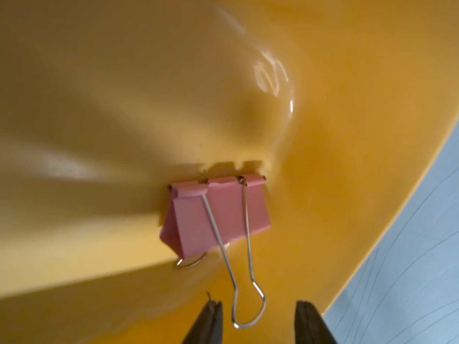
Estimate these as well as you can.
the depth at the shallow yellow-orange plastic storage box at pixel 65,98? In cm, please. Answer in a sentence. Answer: Seen from the camera, the shallow yellow-orange plastic storage box at pixel 65,98 lies at a depth of 6.0 cm.
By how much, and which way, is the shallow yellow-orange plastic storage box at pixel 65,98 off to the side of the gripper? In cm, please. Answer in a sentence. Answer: Compared with the fingertips, the shallow yellow-orange plastic storage box at pixel 65,98 sits off to the side by 4.8 cm to the left.
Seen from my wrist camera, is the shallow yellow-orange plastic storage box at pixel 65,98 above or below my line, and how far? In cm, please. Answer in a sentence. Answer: Aligning the fingers with the shallow yellow-orange plastic storage box at pixel 65,98, as seen in the wrist camera, takes a vertical move of 7.7 cm up.
